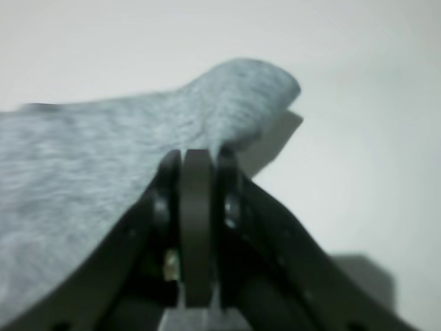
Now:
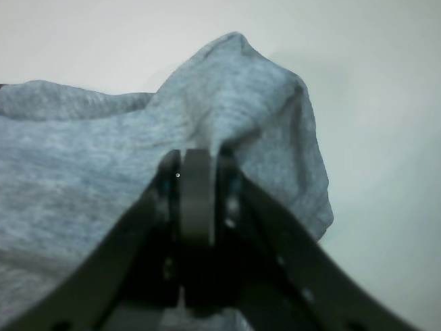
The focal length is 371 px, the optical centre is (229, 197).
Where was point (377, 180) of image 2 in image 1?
out of view
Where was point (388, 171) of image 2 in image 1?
out of view
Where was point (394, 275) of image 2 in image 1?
out of view
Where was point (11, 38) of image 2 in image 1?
out of view
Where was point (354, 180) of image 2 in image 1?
out of view
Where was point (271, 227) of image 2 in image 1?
on the gripper
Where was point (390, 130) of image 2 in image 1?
out of view
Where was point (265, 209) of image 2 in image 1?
on the gripper
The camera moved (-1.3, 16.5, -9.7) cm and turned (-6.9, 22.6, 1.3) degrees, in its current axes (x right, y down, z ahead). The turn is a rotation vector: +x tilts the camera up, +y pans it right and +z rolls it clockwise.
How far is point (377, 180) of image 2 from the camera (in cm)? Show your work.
In image 1: out of view, so can't triangulate
Depth ≈ 23.7 cm
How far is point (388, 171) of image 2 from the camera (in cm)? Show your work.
In image 1: out of view, so can't triangulate
Depth ≈ 23.9 cm
